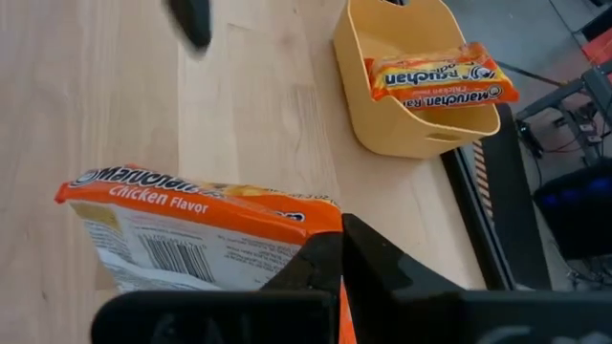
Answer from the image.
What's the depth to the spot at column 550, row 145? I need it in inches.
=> 93.0 in
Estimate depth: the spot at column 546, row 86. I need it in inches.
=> 113.9 in
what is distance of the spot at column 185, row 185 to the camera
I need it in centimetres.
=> 11.5 cm
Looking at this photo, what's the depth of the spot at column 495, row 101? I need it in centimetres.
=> 27.2 cm
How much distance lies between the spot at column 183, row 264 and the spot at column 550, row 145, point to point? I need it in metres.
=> 2.963 m
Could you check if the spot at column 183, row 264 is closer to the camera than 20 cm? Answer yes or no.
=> Yes
